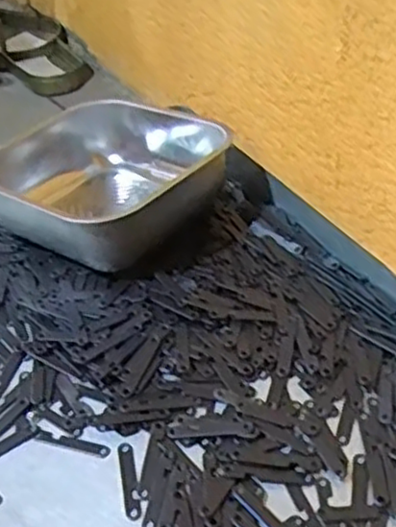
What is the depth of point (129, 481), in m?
0.421
